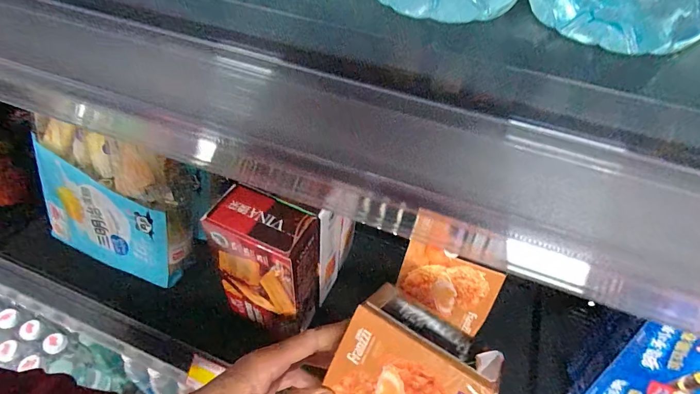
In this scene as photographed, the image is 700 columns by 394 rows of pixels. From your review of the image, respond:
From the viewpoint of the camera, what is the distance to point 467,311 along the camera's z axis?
0.43 metres

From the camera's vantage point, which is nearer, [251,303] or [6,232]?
[251,303]

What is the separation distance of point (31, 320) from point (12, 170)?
1.725 ft

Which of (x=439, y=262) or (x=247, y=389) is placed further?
(x=439, y=262)

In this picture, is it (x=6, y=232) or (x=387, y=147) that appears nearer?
(x=387, y=147)

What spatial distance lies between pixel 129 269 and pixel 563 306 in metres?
0.56

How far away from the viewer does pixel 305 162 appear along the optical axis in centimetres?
13.9

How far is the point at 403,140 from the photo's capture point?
0.379 feet

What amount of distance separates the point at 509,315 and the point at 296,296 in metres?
0.31

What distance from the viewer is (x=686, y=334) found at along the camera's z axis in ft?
1.11

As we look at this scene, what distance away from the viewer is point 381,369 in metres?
0.27

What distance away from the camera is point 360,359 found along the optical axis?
27.9 cm

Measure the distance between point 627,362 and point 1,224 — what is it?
0.76 m

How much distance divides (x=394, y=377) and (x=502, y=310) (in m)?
0.30

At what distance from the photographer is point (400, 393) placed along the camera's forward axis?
0.27 m

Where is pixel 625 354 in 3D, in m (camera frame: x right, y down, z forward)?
(0.266, 0.153, 0.365)

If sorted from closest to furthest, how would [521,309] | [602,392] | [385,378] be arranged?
[385,378], [602,392], [521,309]

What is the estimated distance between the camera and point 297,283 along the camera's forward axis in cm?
35.0

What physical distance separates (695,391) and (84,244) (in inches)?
27.14

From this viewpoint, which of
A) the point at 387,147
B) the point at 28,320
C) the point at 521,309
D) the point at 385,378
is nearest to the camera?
the point at 387,147

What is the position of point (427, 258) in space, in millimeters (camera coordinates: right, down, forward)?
(87, 69, 423)

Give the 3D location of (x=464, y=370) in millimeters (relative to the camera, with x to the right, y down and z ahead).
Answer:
(75, 114, 247)

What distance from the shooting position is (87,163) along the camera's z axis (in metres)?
0.44
